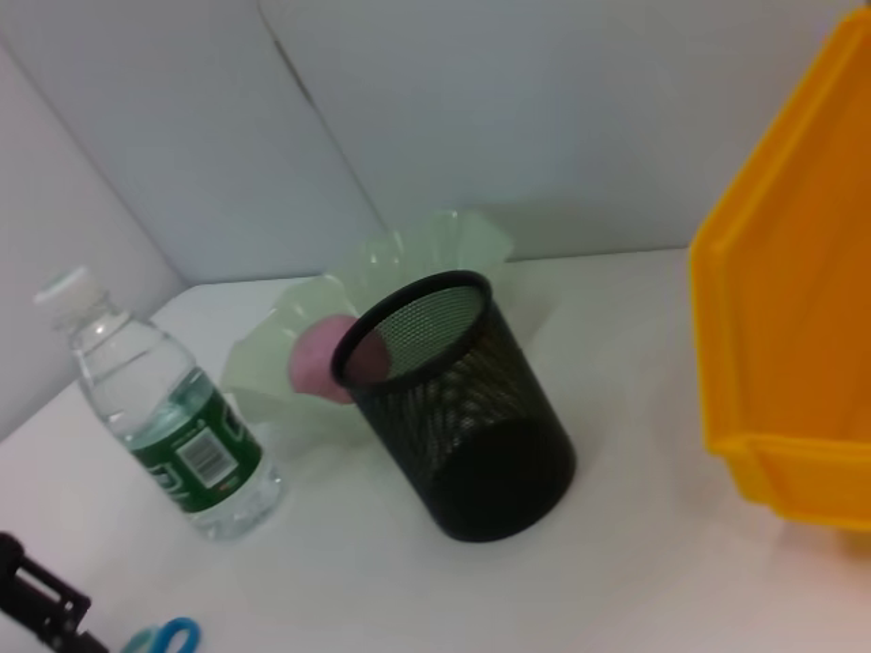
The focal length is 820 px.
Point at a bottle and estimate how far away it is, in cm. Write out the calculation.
Position in the image: (143, 384)
Edges: (59, 279), (255, 524)
Size in the image = √((255 − 59)² + (524 − 279)²) = 314 px
True size ≈ 17.7 cm
Distance from the camera = focal length × true size ÷ size in the image = 820 × 17.7 ÷ 314 = 46.2 cm
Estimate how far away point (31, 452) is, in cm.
77.8
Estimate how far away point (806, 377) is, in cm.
31.4
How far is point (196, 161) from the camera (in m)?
0.79
